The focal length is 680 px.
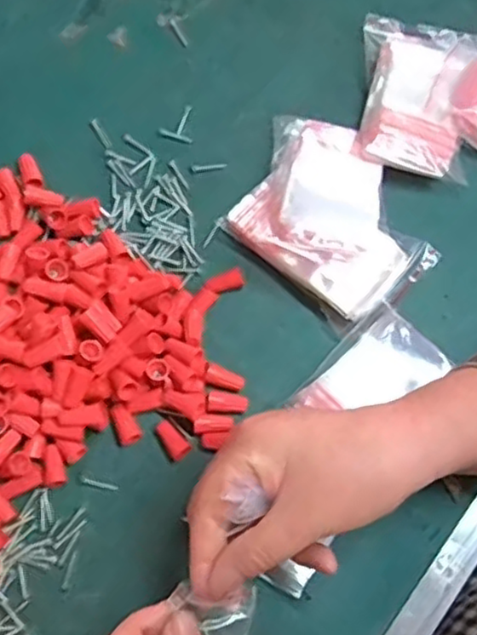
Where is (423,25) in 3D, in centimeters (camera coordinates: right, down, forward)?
(12.5, -19.5, 45.8)

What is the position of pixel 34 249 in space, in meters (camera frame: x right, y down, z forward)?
(-0.116, -0.038, 0.408)

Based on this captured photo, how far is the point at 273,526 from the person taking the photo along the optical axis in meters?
0.290

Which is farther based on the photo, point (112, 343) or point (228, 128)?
point (228, 128)

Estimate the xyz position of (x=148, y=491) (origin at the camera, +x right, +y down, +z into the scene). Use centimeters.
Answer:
(-4.9, 9.7, 37.8)

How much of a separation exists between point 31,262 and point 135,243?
0.060m

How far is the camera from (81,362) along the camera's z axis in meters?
0.377

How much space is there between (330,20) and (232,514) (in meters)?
0.345

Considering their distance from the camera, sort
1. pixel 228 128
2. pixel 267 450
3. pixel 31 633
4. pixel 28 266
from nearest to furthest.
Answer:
pixel 267 450
pixel 31 633
pixel 28 266
pixel 228 128

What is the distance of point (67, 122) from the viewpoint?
0.452 m

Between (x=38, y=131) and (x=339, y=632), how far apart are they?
34.9 cm

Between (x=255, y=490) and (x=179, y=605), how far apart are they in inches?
2.30

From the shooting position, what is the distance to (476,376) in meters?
0.320

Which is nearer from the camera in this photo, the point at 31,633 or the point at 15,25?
the point at 31,633

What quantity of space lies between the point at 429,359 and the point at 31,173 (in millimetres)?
268

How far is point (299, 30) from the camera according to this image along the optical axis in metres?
0.473

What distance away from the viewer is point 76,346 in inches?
14.98

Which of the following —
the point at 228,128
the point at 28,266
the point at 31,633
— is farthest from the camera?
the point at 228,128

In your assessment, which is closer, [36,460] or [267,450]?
[267,450]

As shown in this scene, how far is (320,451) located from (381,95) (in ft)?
0.800

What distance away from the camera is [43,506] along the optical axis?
37.7 centimetres

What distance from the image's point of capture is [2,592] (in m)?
0.364

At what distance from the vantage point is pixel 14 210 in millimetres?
428
